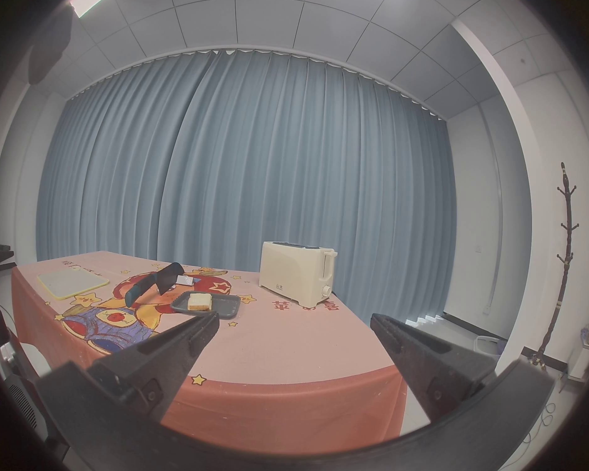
* **the surface at (357, 183) camera depth (cm):** 130.5
* **distance from the surface at (357, 183) to the surface at (216, 215) (cm):** 116.7
* **the surface at (383, 214) / the surface at (283, 102) distance (cm):** 133.8
* **camera depth of the surface at (264, 194) (cm):** 117.9
